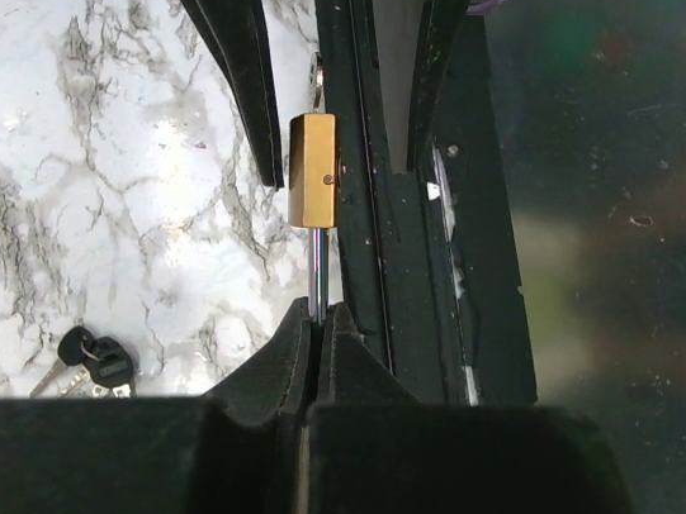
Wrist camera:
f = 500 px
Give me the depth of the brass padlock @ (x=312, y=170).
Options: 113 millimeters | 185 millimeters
113 millimeters
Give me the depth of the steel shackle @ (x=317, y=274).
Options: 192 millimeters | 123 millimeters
123 millimeters
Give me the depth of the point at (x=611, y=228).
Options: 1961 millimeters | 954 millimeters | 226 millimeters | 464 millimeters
464 millimeters
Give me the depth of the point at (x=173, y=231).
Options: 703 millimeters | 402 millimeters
402 millimeters
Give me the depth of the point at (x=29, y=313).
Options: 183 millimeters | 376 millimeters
376 millimeters
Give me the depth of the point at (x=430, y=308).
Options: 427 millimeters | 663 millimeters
427 millimeters
